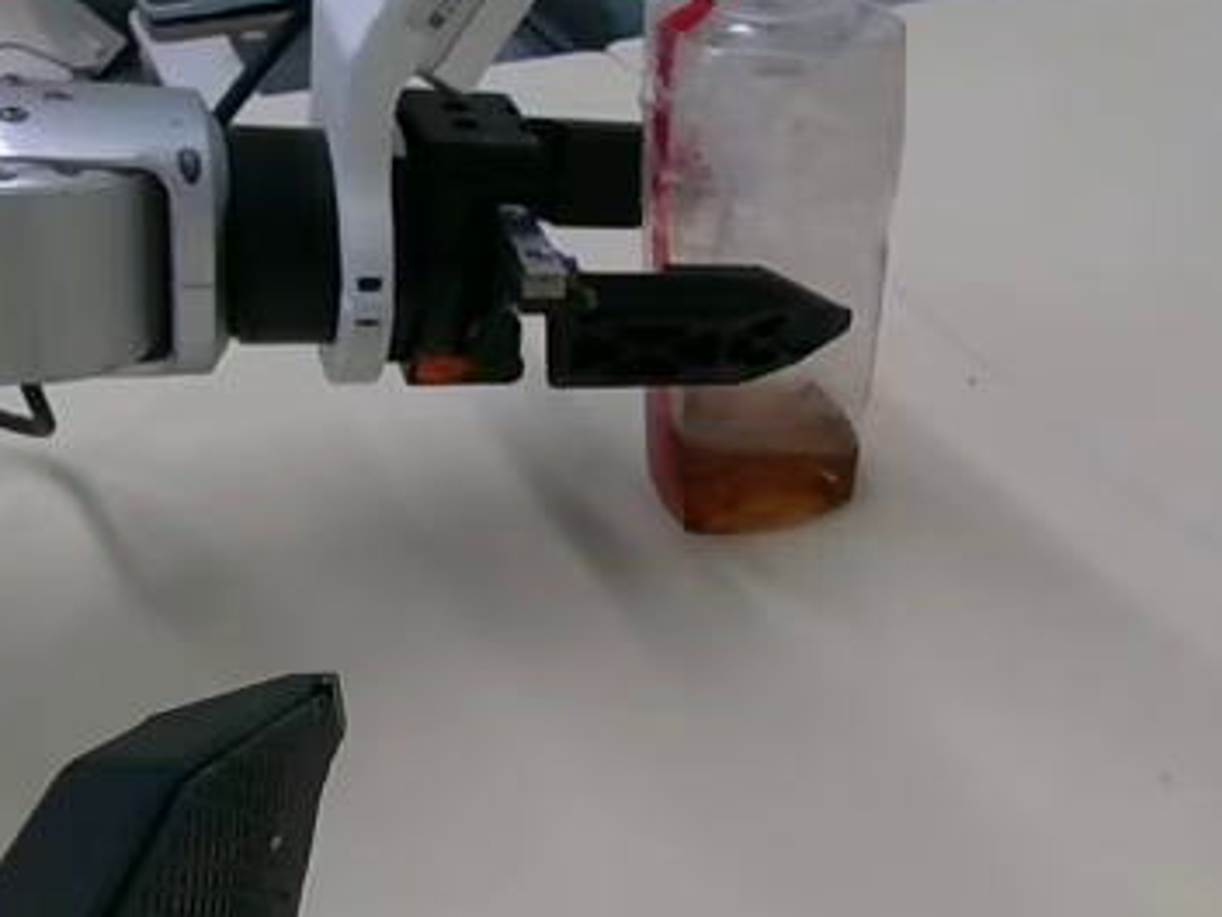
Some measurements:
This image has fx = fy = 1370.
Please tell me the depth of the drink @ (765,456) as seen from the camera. About 38.0 cm
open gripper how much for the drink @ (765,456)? About 5.9 cm
